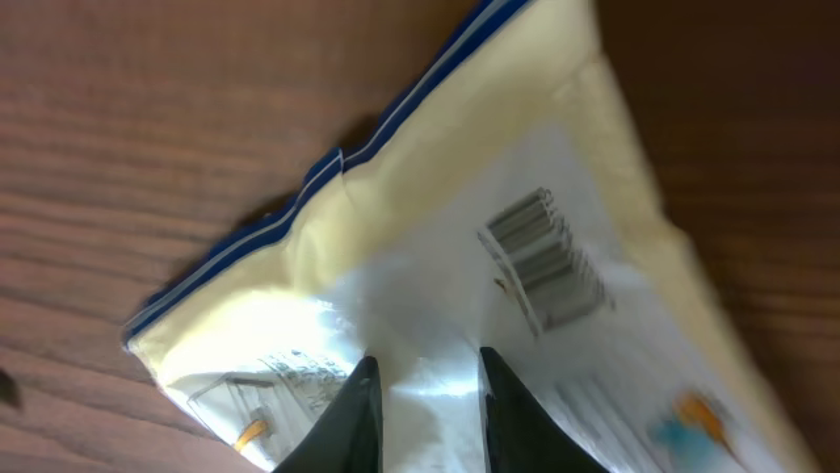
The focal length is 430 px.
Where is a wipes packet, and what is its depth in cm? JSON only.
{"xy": [470, 235], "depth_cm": 11.6}
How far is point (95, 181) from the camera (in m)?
0.12
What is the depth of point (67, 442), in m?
0.14
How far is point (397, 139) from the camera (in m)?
0.11
